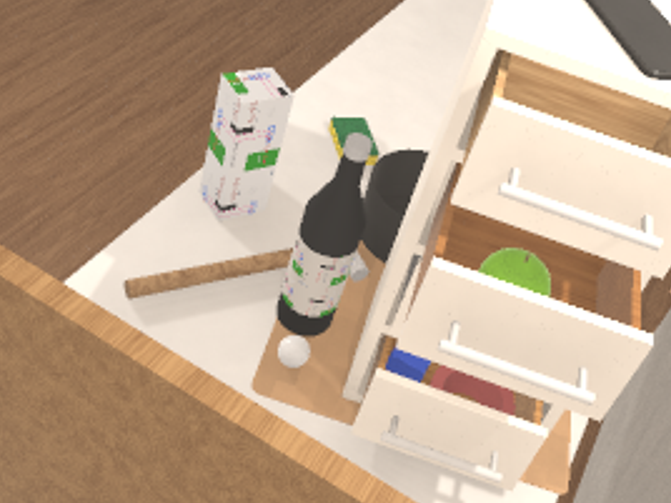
Which object has the greater depth, the spot at (449, 449) or the phone located at (644, 31)?
=> The spot at (449, 449)
Work out how far the phone located at (644, 31) is from the bottle located at (326, 246). (in m)
=> 0.4 m
Say how far the spot at (449, 449) is from the hammer located at (221, 274). (in m)
=> 0.4 m
How much further from the lens than the bottle located at (326, 246) is the spot at (374, 98)? (in m)
=> 0.5 m
